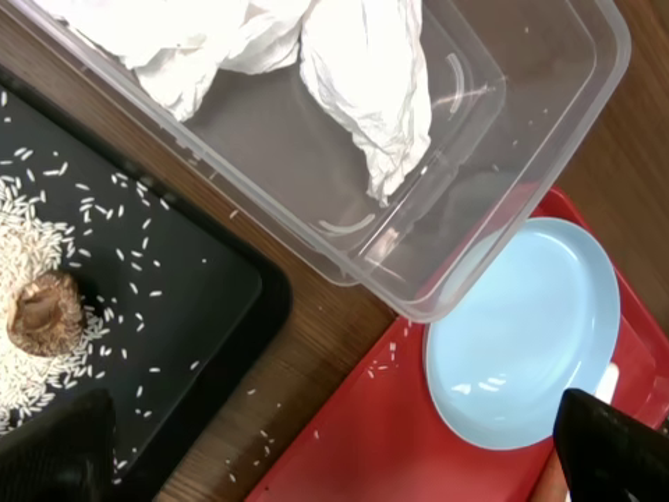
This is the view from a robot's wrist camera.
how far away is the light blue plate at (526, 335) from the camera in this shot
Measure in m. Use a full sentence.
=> By my estimate, the light blue plate at (526, 335) is 0.363 m from the camera.
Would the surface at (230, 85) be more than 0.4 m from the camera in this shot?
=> no
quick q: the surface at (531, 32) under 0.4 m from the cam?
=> yes
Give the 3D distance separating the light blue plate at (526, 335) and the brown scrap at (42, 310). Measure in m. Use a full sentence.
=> Between the light blue plate at (526, 335) and the brown scrap at (42, 310), the distance is 0.333 m.
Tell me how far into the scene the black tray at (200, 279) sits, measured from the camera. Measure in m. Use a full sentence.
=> From the viewpoint of this photo, the black tray at (200, 279) is 0.275 m away.
